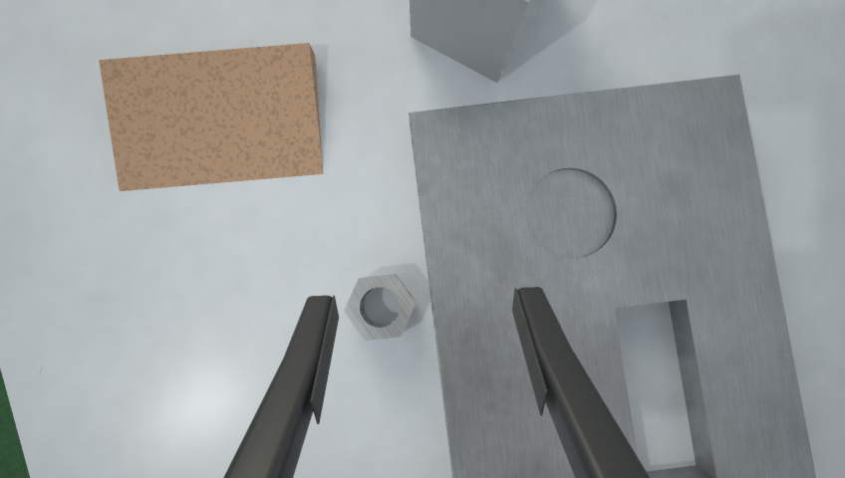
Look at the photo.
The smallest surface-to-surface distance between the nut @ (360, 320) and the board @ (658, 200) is 0.8 cm.
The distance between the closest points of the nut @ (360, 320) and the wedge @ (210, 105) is 6.3 cm.
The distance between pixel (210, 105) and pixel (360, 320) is 14.5 cm.
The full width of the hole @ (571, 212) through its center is 4.8 cm.
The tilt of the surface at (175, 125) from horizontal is 11 degrees.
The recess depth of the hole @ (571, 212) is 0.4 cm.
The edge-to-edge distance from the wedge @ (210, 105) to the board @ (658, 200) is 5.1 cm.
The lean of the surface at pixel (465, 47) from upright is 0 degrees.
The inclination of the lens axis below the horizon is 85 degrees.
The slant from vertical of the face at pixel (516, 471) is 90 degrees.
